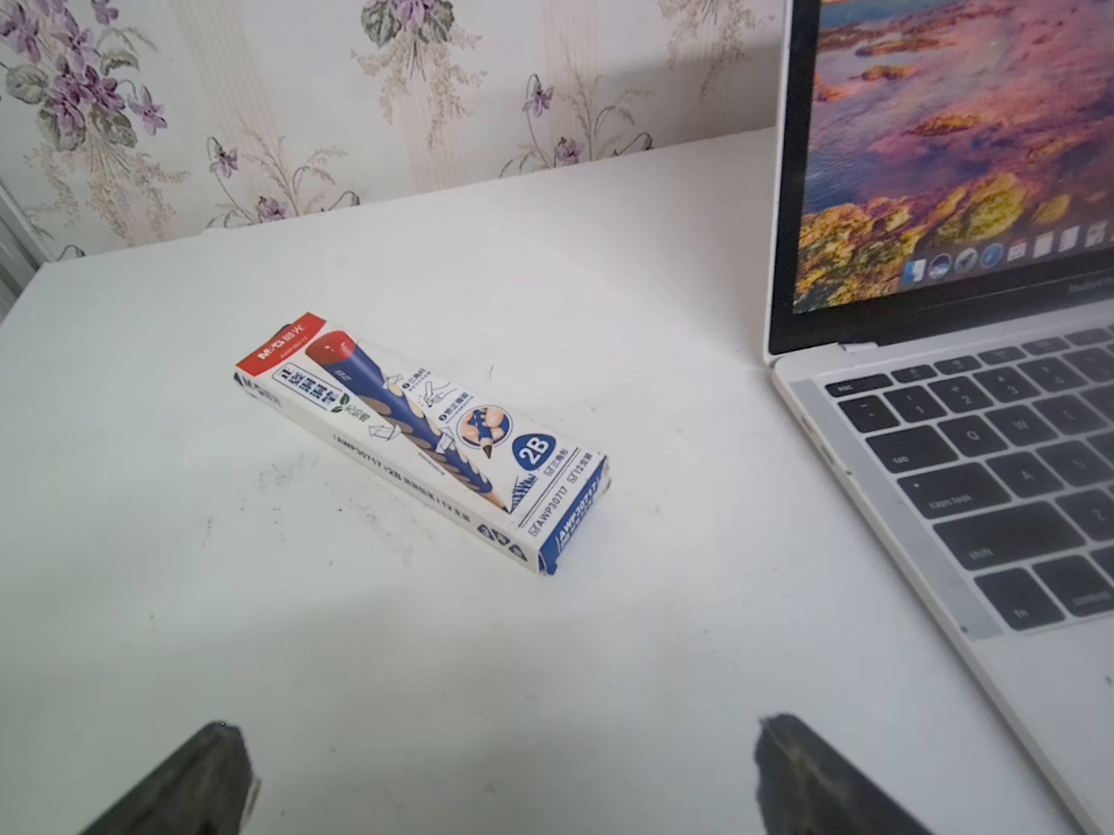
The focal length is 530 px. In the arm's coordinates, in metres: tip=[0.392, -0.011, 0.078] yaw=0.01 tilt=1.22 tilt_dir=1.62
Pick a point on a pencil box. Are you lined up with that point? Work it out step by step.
Pencil box: pixel (488, 465)
Where the gripper would land if it went straight down: (533, 822)
Error right in the picture ~ -0.012 m
Error up in the picture ~ 0.106 m
Picture right, in the arm's axes = (cos(yaw), sin(yaw)) = (cos(0.01), sin(0.01)) = (1.000, 0.010)
Picture up, in the arm's axes = (-sin(yaw), cos(yaw)) = (-0.010, 1.000)
Move = error right * picture right + error up * picture up = -0.012 * (1.000, 0.010) + 0.106 * (-0.010, 1.000) = (-0.013, 0.106) m
New position = tip + move = (0.392, -0.011) + (-0.013, 0.106) = (0.379, 0.095) m
Length of the move = sqrt((-0.013)**2 + 0.106**2) = 0.107 m
Lined up (within 0.02 m)? 0.107 >= 0.02, so no
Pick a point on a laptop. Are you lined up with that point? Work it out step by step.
Laptop: pixel (1021, 326)
Where the gripper would land if it went straight down: (533, 822)
Error right in the picture ~ 0.220 m
Error up in the picture ~ 0.163 m
Picture right, in the arm's axes = (cos(yaw), sin(yaw)) = (cos(0.01), sin(0.01)) = (1.000, 0.010)
Picture up, in the arm's axes = (-sin(yaw), cos(yaw)) = (-0.010, 1.000)
Move = error right * picture right + error up * picture up = 0.220 * (1.000, 0.010) + 0.163 * (-0.010, 1.000) = (0.218, 0.165) m
New position = tip + move = (0.392, -0.011) + (0.218, 0.165) = (0.610, 0.154) m
Length of the move = sqrt(0.218**2 + 0.165**2) = 0.273 m
Lined up (within 0.02 m)? 0.273 >= 0.02, so no
